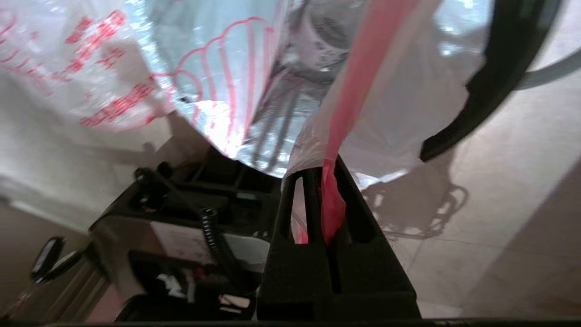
Question: Need to know if the surface at (564, 48) is further from the camera than the surface at (85, 225). (yes/no)
Answer: No.

Question: Is the surface at (238, 247) further back in the scene than the surface at (71, 175)? (yes/no)
Answer: No.

Question: Is the surface at (404, 258) at less than 30 centimeters from the camera? (yes/no)
Answer: No.

Question: How far into the scene is the surface at (435, 172), counting from the camera? Answer in centimeters.
Answer: About 56.1 centimeters.

Question: How far back from the lens is the surface at (518, 186)? Answer in centimeters.
Answer: About 54.0 centimeters.

Question: Between the surface at (238, 247) and the surface at (404, 258), how far is it? Answer in centimeters.
Answer: About 52.2 centimeters.

